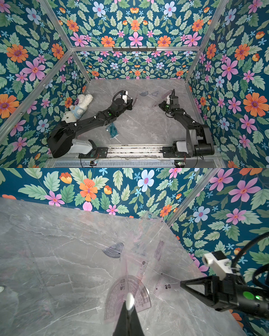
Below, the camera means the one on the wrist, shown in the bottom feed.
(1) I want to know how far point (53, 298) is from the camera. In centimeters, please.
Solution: Estimated at 21.7 cm.
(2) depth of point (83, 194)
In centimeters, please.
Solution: 40.6 cm from the camera.
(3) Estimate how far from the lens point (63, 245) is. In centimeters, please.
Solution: That's 29.7 cm.
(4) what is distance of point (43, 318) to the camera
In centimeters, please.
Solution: Its depth is about 19.3 cm.
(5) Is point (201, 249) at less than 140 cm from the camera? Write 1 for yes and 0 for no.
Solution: 1
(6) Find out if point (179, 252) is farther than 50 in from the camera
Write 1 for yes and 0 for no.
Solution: 0
